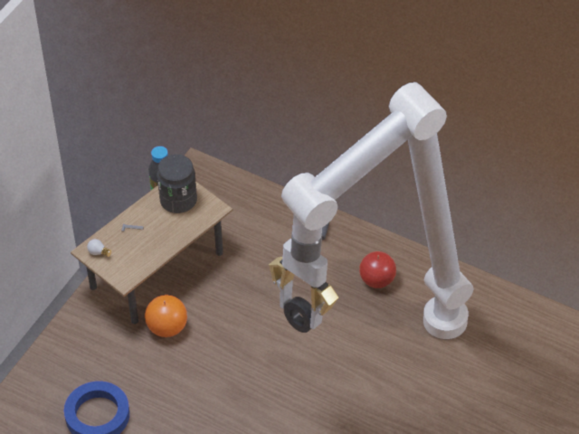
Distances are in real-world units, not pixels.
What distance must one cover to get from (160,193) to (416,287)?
1.674 feet

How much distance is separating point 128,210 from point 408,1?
1661 mm

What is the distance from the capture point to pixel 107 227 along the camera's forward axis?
10.421 feet

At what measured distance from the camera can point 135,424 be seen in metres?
3.043

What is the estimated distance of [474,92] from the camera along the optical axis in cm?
441.4

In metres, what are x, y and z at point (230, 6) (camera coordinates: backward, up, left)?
(-4.629, 0.565, 0.159)

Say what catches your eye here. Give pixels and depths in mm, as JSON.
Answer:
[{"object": "bulb", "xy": [98, 248], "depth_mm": 3115}]

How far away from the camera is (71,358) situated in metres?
3.135

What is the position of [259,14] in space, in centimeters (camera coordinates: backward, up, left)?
(-460.8, 54.1, 8.1)

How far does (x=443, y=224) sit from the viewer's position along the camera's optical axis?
2.889 m

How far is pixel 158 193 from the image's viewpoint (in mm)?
3228

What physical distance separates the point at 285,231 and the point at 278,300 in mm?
166

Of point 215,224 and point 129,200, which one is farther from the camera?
point 129,200

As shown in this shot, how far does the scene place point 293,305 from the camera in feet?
9.357

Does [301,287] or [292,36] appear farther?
[292,36]

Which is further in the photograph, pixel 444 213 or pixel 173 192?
pixel 173 192

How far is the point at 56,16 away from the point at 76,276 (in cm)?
88.9

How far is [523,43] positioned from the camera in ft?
14.845
